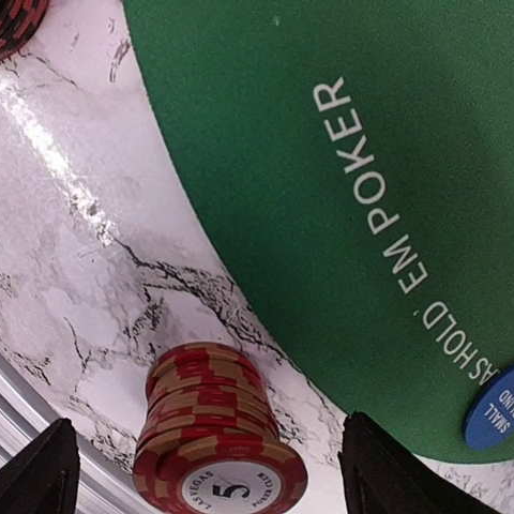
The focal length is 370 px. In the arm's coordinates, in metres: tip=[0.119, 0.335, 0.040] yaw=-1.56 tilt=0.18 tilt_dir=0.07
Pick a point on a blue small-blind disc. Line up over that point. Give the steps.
Blue small-blind disc: at (502, 405)
Spot straight below the gripper: (211, 441)
Gap right in the image ≈ 0.133 m
Gap up in the image ≈ -0.025 m, after correcting for the viewing angle (in raw pixels, the point is above the landing spot)
Image right, in the arm's axes = (cos(yaw), sin(yaw)) = (cos(-1.56), sin(-1.56)) = (0.011, -1.000)
Image up, in the arm's axes = (-sin(yaw), cos(yaw)) = (1.000, 0.011)
Move = gap right × image right + gap up × image up = 0.133 × (0.011, -1.000) + (-0.025) × (1.000, 0.011) = (-0.024, -0.133) m
Target = tip + move = (0.119, 0.335) + (-0.024, -0.133) = (0.095, 0.202) m
Length of the move = √((-0.024)² + (-0.133)²) = 0.135 m
Already lined up (within 0.02 m)? 0.135 ≥ 0.02, so no
